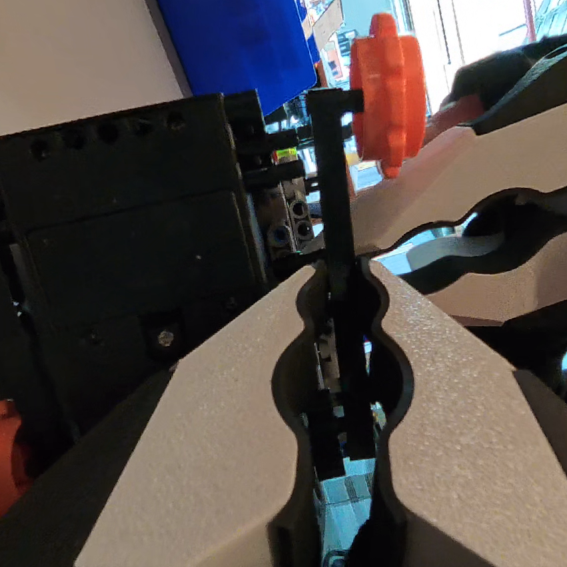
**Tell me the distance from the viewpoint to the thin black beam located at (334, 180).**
It's roughly 14 centimeters from the lens.

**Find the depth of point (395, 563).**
Its depth is about 7 centimeters.

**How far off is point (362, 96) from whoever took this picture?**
It's roughly 13 centimeters from the lens.

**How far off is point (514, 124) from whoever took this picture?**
It's about 15 centimeters away.

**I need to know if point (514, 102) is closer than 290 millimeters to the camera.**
Yes.

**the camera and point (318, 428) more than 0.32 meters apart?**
No.

